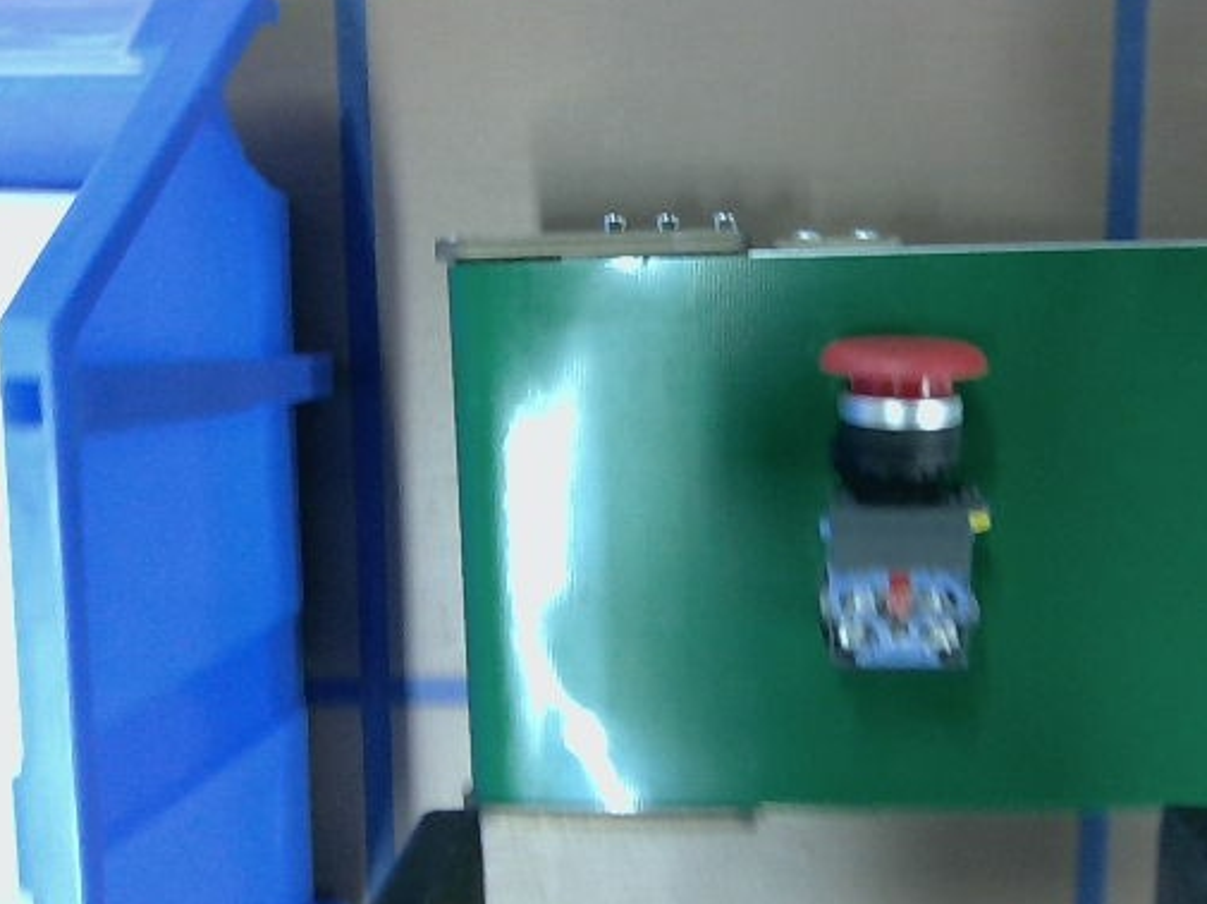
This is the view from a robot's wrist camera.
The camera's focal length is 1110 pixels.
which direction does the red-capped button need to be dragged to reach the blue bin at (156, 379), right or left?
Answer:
Left.
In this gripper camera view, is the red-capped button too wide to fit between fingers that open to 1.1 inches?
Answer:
No.
